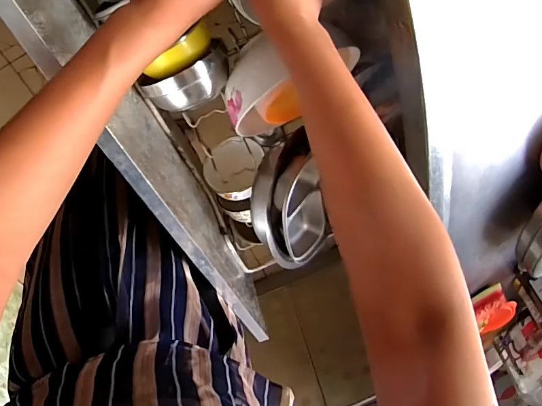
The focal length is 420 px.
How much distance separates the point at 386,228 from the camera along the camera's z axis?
0.848 feet

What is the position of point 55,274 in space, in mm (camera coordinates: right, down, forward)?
(-248, 92, 443)

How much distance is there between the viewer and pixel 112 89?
260mm

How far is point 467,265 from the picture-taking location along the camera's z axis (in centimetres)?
63.5

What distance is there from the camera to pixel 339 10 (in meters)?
0.504

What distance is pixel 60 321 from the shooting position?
400 millimetres

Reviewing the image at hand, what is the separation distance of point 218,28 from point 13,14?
0.291 m

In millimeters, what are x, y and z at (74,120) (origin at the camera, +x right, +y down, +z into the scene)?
(-126, -52, 245)

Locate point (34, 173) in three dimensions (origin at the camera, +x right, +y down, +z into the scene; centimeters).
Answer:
(-14.5, -1.6, 22.8)

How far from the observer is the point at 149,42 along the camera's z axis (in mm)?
268

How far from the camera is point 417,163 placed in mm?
445

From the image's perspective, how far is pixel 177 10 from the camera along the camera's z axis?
0.909 feet

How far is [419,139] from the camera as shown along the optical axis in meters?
0.418
